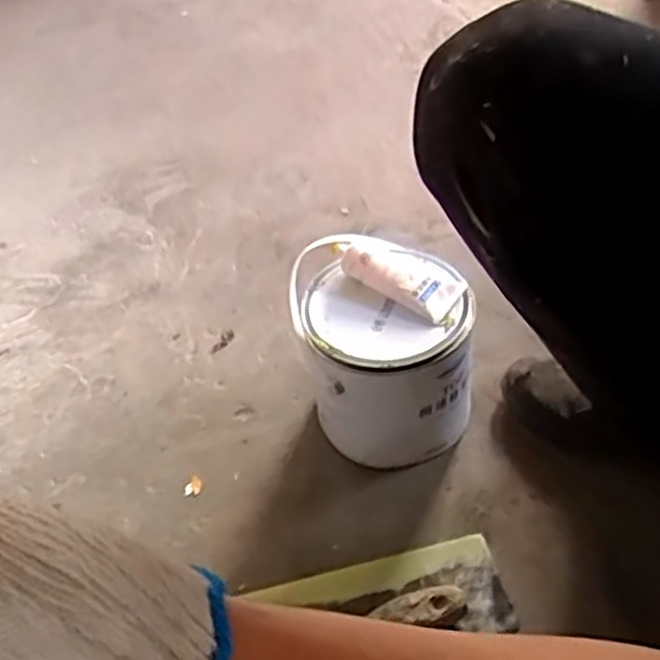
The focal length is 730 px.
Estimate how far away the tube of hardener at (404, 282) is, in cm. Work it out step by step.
Endpoints: (348, 246), (454, 306)
True size: about 11.3 cm
Size in the image = sqrt((454 - 348)^2 + (306 - 246)^2) = 122 px
Distance = focal length * true size / size in the image = 730 * 11.3 / 122 = 67.6 cm
